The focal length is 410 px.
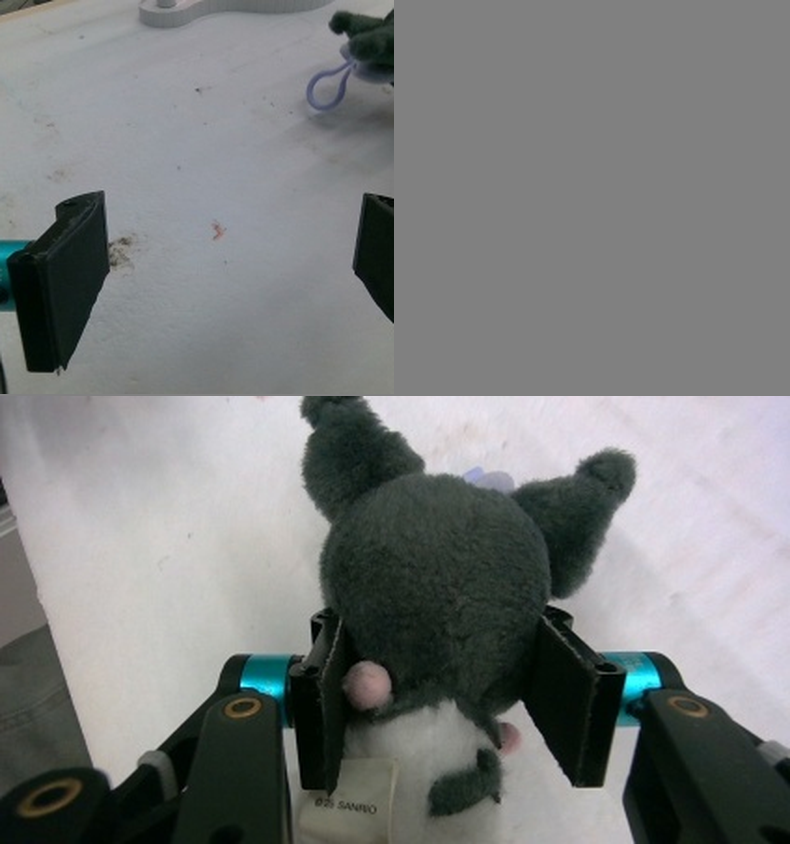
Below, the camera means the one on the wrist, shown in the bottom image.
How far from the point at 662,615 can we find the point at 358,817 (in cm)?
12.8

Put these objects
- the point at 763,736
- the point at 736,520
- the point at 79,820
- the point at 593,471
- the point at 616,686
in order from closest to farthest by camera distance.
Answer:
the point at 79,820
the point at 616,686
the point at 593,471
the point at 763,736
the point at 736,520

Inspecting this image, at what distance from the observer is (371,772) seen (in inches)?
2.93

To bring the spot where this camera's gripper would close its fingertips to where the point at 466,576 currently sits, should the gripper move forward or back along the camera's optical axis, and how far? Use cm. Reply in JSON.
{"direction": "back", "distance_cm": 3.1}

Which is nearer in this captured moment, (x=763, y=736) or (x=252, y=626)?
(x=763, y=736)

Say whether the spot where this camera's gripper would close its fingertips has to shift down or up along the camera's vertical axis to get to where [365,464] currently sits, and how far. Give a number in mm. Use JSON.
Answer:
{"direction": "up", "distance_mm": 43}

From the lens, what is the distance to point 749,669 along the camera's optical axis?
0.433 feet

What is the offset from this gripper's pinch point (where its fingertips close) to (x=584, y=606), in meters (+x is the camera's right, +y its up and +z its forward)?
(0.060, 0.011, 0.035)

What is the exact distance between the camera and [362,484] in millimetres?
96

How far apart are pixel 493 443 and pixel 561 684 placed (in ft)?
0.424

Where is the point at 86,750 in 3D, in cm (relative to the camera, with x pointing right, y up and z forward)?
(-13.1, -5.6, 17.1)

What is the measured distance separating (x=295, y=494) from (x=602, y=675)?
0.155 m

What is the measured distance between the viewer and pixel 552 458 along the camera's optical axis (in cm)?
16.7

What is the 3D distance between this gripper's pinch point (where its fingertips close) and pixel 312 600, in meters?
0.068

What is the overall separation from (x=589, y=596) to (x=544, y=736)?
0.259 feet

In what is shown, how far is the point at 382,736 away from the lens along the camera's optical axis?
78 mm

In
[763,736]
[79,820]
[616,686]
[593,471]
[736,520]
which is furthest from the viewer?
[736,520]

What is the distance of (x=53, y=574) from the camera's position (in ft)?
0.637

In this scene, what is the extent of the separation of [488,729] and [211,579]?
14.3 cm

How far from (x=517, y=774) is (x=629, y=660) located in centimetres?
6.7

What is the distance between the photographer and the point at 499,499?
3.54 inches

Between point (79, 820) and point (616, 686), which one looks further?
point (616, 686)

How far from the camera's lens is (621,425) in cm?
16.8

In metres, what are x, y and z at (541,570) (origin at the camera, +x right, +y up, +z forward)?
(0.032, 0.011, 0.088)

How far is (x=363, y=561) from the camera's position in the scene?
0.282 ft

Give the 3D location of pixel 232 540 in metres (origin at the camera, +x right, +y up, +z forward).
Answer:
(-0.073, 0.035, 0.182)

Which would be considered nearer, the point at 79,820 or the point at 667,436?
the point at 79,820
